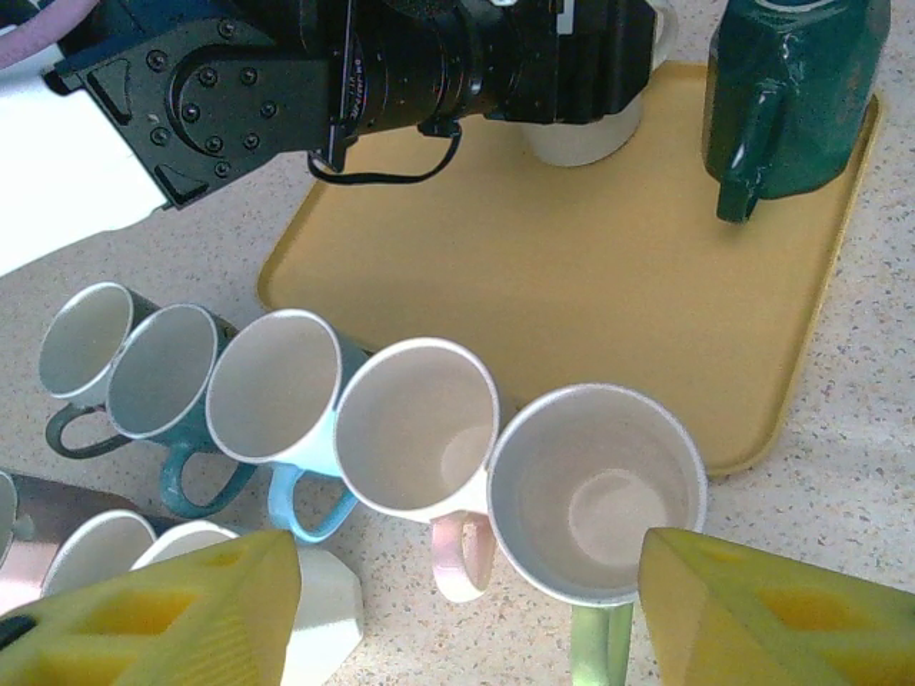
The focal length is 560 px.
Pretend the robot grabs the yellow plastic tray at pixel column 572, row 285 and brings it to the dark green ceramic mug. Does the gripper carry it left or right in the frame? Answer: right
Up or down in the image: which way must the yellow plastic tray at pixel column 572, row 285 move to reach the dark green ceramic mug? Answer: up
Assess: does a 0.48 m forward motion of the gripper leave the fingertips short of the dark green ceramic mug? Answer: nope
